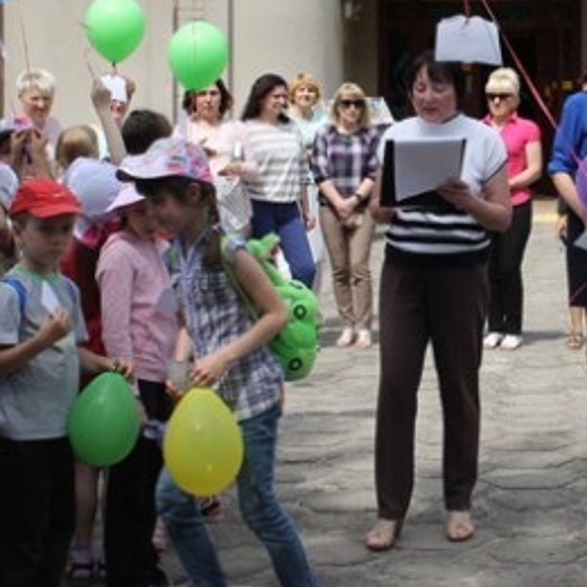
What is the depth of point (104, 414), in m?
4.348
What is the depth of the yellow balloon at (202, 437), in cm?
401.6
